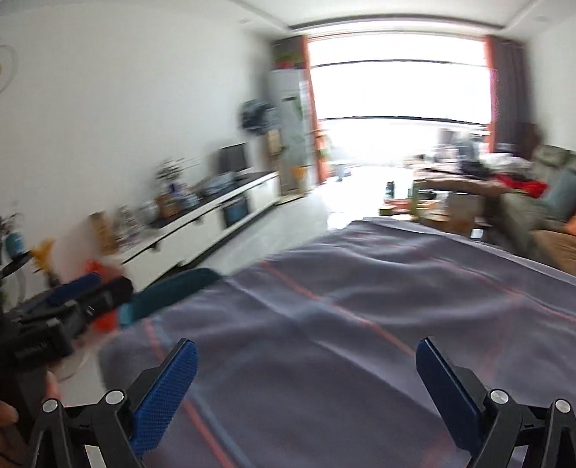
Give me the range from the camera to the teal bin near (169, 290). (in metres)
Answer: 0.446 metres
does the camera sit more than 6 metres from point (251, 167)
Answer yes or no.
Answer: no
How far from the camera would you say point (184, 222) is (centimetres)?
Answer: 180.8 centimetres
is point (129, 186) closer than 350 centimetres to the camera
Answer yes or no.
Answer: yes
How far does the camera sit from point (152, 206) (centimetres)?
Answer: 178.2 centimetres
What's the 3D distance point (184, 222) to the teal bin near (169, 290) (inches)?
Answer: 57.9 inches
